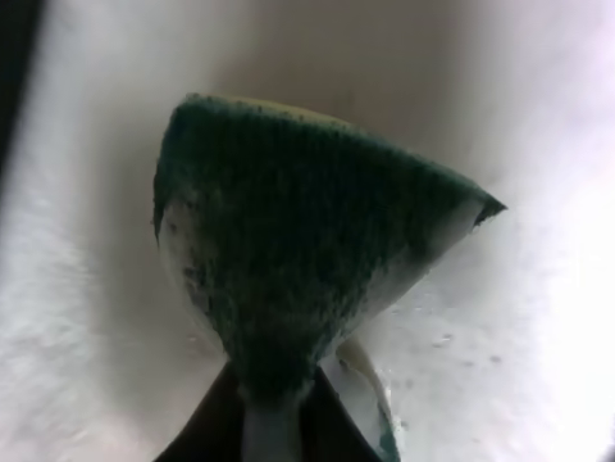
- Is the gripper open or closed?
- It is closed around the item it is pinching.
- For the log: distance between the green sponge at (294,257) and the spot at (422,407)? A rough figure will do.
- 75 mm
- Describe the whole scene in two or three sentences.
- A dark green, rough-textured piece that looks like a scouring sponge is pinched at the bottom of the view, so it fans out toward the top. Behind it is a blurry pale surface with some specks or droplets on it. The right side is brightly lit, and a dark area shows at the upper left edge.
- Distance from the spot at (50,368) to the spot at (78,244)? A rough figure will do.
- 35 mm
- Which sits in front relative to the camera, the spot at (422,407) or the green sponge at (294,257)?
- The green sponge at (294,257)
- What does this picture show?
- It shows a gripper's dark tips squeezing a green, sponge-like scrubbing pad over a pale, speckled surface.
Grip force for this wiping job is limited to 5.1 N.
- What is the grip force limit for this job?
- 5.1 N
